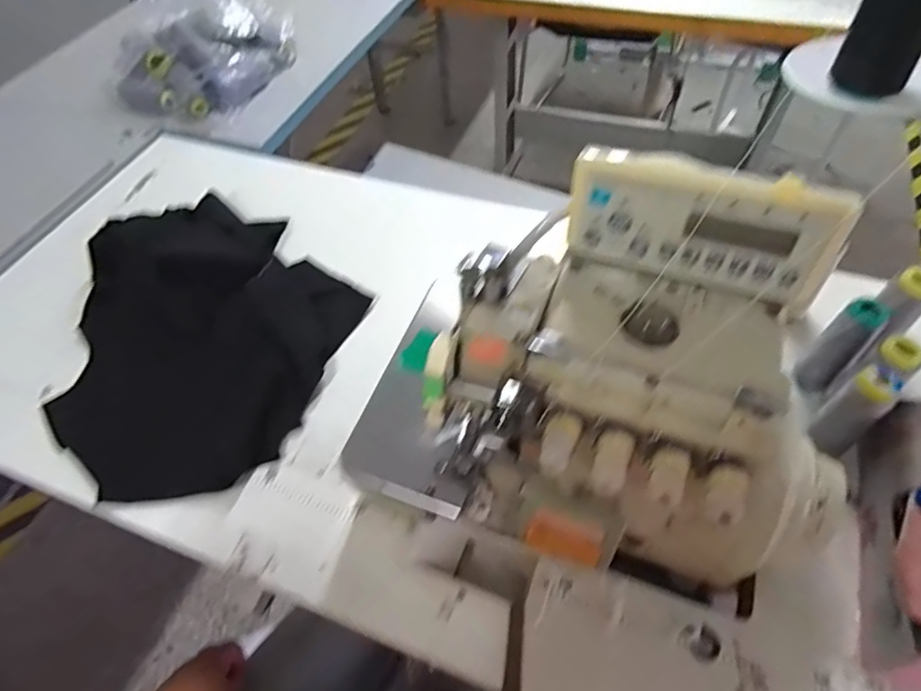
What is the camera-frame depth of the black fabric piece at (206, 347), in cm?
62.1
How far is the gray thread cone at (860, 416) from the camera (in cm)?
46.7
